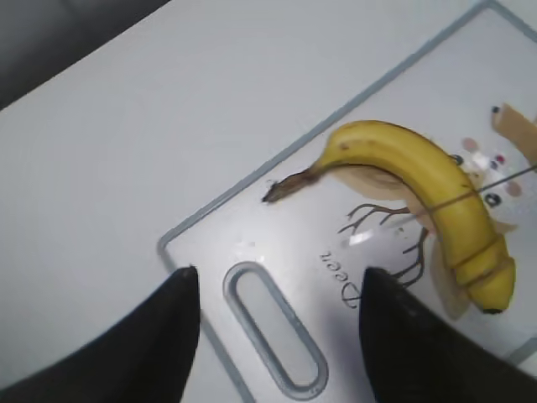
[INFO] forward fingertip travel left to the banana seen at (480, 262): 13.6cm
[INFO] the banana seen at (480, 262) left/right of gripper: right
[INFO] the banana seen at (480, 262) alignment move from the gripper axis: right: 13.3cm, down: 6.7cm
